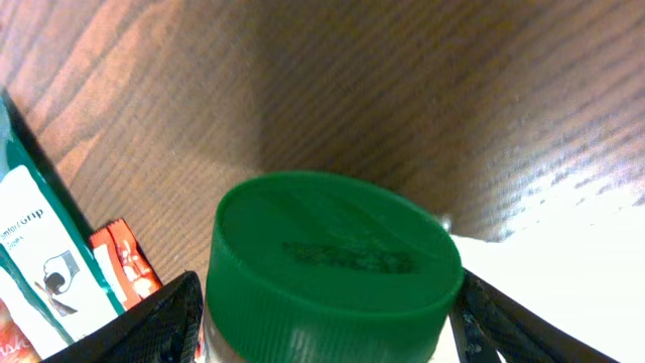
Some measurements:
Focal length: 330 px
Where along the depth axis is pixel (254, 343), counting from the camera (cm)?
6.9 cm.
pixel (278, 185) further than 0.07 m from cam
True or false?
True.
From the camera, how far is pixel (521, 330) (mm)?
63 mm.
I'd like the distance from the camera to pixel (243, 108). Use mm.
127 mm.
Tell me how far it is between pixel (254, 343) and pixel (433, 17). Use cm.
9.8 cm.
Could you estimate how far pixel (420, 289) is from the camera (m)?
0.078 m.
